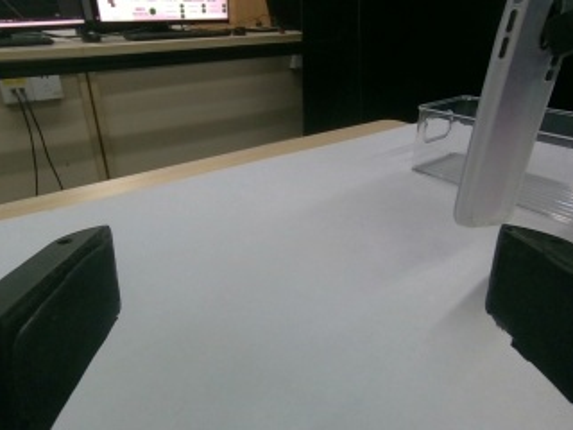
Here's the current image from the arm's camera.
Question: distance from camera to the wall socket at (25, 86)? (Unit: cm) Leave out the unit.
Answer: 113.8

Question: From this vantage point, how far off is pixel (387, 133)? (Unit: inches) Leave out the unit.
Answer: 23.2

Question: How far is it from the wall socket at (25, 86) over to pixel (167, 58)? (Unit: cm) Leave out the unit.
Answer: 46.1

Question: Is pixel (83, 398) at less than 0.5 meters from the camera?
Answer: yes

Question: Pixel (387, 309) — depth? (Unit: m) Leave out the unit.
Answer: 0.247

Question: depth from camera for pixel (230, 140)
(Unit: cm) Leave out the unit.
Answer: 173.2

